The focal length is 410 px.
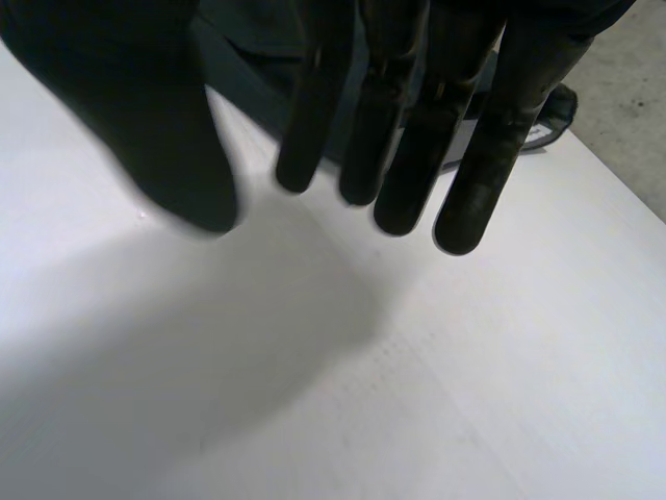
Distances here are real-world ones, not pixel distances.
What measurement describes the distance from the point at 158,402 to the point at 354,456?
0.070m

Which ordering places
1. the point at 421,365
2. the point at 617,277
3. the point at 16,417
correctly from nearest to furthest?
the point at 16,417 < the point at 421,365 < the point at 617,277

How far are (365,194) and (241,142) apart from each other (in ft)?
0.344

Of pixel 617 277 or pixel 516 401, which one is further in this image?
pixel 617 277

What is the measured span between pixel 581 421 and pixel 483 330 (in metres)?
0.069

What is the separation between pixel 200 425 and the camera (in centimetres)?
12.9

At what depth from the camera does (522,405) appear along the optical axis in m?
0.199

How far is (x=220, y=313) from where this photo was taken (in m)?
0.154

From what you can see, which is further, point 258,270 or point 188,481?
point 258,270

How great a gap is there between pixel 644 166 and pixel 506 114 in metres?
0.579

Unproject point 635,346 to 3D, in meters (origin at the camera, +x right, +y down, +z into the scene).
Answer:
(0.218, 0.071, 0.289)

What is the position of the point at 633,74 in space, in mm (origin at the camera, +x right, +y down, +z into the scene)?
(393, -223, 526)

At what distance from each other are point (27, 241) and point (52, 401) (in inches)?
2.24

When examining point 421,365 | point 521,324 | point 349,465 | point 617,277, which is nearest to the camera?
point 349,465

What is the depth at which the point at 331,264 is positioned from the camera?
194 millimetres

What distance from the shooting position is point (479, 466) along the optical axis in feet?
0.549

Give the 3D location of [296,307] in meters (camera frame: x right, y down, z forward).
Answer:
(-0.014, 0.025, 0.170)

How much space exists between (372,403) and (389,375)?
1.6cm

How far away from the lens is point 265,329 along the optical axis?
158 millimetres

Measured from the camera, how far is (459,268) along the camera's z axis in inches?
9.56

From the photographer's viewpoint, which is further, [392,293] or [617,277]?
[617,277]

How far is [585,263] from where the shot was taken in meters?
0.332

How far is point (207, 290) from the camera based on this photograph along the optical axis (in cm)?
15.7
